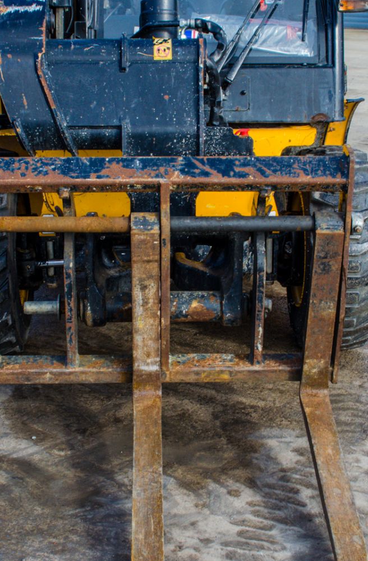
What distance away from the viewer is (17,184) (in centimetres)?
321

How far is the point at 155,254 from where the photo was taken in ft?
10.7

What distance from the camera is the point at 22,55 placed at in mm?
3427

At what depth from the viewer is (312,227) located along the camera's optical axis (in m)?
3.34

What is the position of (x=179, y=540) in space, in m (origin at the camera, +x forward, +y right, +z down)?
(3.13, -0.02, 0.83)

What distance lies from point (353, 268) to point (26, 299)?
143 cm

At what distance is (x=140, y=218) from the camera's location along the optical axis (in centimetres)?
327

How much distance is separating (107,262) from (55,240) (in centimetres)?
26

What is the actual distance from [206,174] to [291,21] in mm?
1303

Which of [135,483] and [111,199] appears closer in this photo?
[135,483]

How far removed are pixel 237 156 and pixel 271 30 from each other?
3.45 ft

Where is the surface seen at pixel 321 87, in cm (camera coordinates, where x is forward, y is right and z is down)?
(405, 59, -82)

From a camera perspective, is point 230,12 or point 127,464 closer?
point 127,464

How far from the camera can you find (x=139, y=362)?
341 cm

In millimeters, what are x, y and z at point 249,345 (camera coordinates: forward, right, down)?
(4373, 295, 293)

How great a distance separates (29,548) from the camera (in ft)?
10.1

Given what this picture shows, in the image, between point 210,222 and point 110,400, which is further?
point 110,400

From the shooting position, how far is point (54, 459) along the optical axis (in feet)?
11.7

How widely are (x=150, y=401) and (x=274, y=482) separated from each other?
0.53 m

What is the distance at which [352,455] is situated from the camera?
365 cm

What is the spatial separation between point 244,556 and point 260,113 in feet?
5.99
